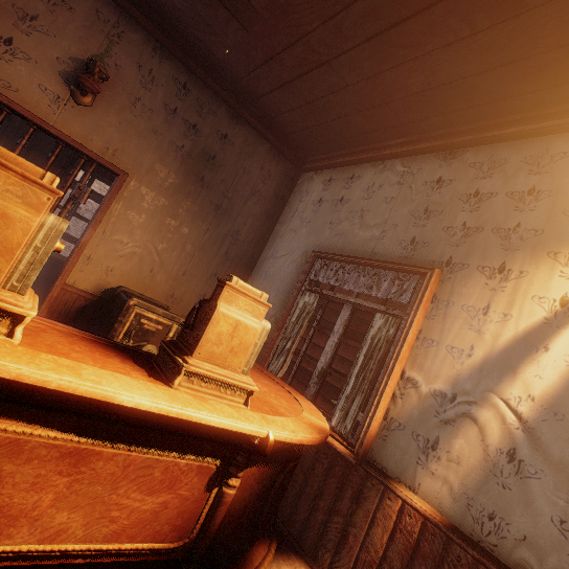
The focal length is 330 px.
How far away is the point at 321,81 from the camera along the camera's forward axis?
3430mm

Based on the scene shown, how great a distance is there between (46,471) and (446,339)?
2.51 metres

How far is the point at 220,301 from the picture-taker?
5.67 ft

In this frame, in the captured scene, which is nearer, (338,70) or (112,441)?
(112,441)

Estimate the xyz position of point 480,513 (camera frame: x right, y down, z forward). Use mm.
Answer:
(1131, 1317, 2064)

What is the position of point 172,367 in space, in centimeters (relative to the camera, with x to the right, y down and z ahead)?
(-57, 41, 168)

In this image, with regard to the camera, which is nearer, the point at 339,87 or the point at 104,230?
the point at 339,87

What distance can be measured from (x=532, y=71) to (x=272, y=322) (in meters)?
3.28

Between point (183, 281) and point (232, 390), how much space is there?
9.23ft

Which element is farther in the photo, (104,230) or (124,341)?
(104,230)

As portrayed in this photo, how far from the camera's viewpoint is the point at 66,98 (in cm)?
325

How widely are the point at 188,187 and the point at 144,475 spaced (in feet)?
11.4

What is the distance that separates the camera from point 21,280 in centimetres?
122

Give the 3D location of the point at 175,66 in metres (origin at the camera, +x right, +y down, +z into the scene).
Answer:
(-1.30, -2.60, 3.80)

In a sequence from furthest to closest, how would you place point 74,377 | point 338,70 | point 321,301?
point 321,301
point 338,70
point 74,377

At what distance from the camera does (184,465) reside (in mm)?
1530

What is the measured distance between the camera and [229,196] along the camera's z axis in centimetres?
451

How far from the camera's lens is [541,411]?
81.0 inches

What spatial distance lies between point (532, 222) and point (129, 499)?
301 centimetres

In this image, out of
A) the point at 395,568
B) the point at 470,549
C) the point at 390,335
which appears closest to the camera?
the point at 470,549

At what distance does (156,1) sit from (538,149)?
3.94m

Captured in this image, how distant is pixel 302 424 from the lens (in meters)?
2.14

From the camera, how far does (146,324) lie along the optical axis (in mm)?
3344
